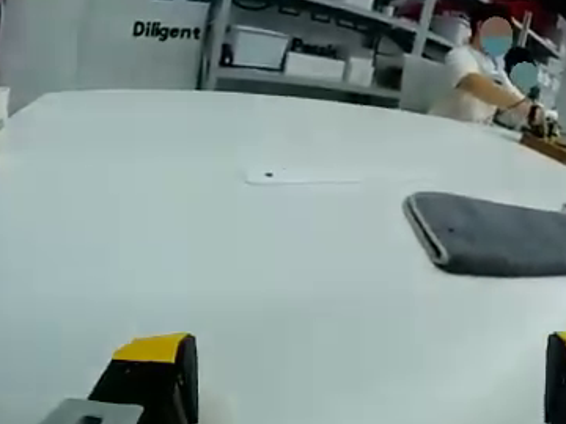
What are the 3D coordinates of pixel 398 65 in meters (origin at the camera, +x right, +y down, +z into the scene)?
(1.043, -1.405, 2.807)

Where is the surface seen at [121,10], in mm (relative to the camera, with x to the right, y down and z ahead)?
(-1270, -1366, 1879)

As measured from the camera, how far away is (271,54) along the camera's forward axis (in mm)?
2145

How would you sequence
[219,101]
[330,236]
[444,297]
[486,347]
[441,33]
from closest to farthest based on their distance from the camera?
[486,347] < [444,297] < [330,236] < [219,101] < [441,33]

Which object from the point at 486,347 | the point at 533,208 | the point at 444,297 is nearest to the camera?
the point at 486,347

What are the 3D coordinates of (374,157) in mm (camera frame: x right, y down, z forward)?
(152, -91, 535)

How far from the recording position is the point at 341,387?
0.162 meters

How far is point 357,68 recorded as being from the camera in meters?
2.427

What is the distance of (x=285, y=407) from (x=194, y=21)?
101.73 inches

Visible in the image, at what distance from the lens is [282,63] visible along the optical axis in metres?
2.229

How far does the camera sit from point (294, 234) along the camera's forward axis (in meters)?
0.295

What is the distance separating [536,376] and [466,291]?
0.099m

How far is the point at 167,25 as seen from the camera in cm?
208.7

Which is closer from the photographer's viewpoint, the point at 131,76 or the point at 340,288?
the point at 340,288

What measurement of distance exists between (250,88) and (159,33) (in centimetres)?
87.5

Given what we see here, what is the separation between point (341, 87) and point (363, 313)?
2355mm

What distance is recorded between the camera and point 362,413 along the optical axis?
0.146 meters

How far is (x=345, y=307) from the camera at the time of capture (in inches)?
8.66

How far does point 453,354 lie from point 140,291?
20.9 cm

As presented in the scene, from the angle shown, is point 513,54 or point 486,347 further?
point 513,54

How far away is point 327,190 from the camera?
0.389 m

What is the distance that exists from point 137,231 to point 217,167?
16.5cm
